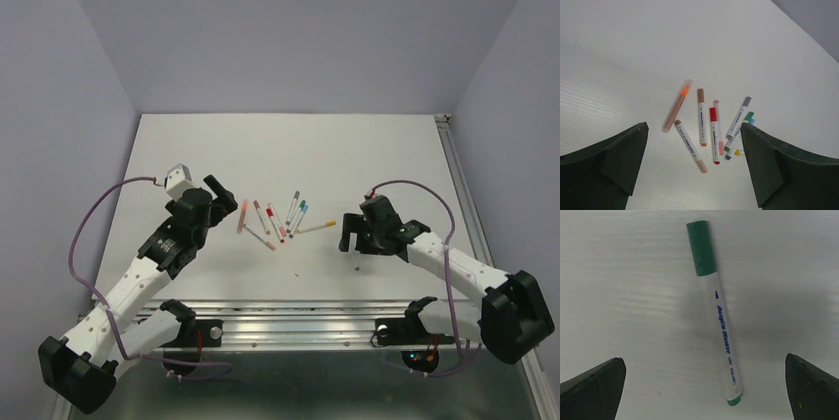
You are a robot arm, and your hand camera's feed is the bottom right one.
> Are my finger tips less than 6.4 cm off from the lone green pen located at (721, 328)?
Yes.
